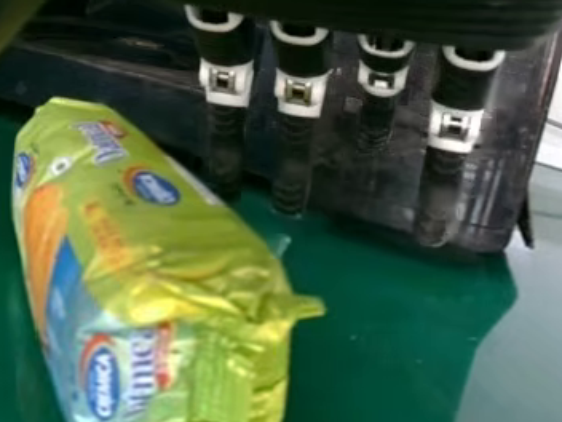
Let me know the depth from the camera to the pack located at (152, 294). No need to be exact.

The camera is 10 cm from the pack located at (152, 294).

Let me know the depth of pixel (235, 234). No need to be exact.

The camera is 12 cm from pixel (235, 234).

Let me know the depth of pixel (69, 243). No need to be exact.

The camera is 12 cm from pixel (69, 243).

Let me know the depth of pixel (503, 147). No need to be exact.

The camera is 26 cm from pixel (503, 147).

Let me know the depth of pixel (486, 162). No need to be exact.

The camera is 26 cm from pixel (486, 162).

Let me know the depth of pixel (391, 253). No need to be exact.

The camera is 29 cm from pixel (391, 253).

